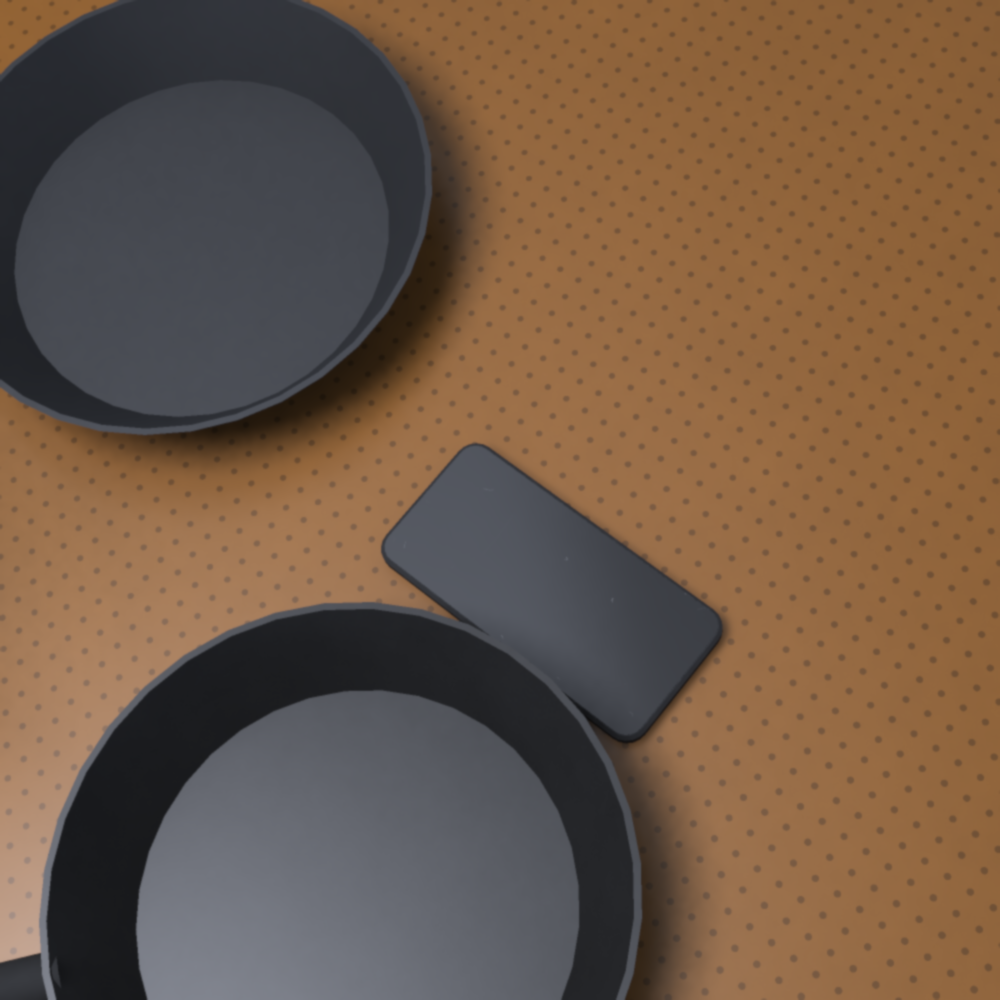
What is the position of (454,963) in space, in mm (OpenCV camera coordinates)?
(-19, 189, 712)

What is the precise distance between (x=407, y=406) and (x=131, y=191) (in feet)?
0.609

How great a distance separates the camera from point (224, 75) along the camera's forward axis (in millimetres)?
881

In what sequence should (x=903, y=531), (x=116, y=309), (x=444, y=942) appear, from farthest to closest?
(x=116, y=309), (x=903, y=531), (x=444, y=942)

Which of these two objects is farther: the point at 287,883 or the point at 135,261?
the point at 135,261

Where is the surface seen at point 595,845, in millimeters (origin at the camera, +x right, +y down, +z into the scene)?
(39, 139, 705)

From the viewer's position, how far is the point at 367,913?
2.371 feet

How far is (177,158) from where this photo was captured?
86.9cm

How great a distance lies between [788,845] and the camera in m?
0.718

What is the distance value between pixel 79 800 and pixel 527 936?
0.627 ft

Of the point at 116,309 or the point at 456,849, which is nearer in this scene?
the point at 456,849

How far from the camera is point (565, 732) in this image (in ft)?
2.329

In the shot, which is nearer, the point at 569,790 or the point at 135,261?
the point at 569,790

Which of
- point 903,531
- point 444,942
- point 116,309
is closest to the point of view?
point 444,942

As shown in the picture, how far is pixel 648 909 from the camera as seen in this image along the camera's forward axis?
2.346 feet

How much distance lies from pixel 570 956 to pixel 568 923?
0.013 metres

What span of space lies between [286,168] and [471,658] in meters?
0.281

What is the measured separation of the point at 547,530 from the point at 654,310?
122 millimetres

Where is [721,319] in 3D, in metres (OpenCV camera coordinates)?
(0.102, -0.083, 0.809)

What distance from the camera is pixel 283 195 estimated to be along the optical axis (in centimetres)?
85.4

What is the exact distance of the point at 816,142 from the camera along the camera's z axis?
837mm

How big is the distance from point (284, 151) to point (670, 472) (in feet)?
0.839

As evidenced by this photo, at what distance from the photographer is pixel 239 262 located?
84.3 cm
